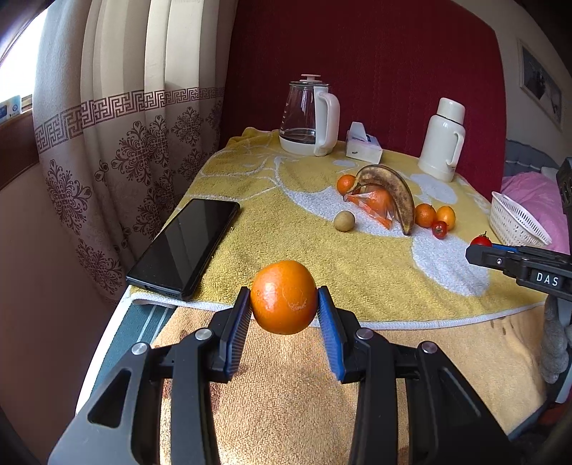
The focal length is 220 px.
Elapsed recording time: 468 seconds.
Q: Relative to the camera, is pixel x=240, y=203 nearer than pixel x=232, y=258? Write 1 for yes and 0 for no.
A: 0
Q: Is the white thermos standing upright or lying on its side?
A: The thermos is standing upright.
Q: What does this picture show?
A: A black gripper holds an orange fruit in front of a cloth-covered table with a phone, a kettle, a thermos, a banana and other small items on it.
Q: What's the length of the vector from the black phone located at x=186, y=246 to pixel x=301, y=300? Give it in centimetres.
A: 15.9 cm
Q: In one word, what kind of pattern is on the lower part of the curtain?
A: Floral
Q: What's the distance from my viewpoint to the black phone located at x=186, y=246? Give it in centimetres.
A: 21.5 cm
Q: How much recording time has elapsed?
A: The elapsed recording time is 468 seconds.
Q: What's the range from the camera to the curtain located at x=117, y=118? Give it in centimetres.
A: 29.7 cm
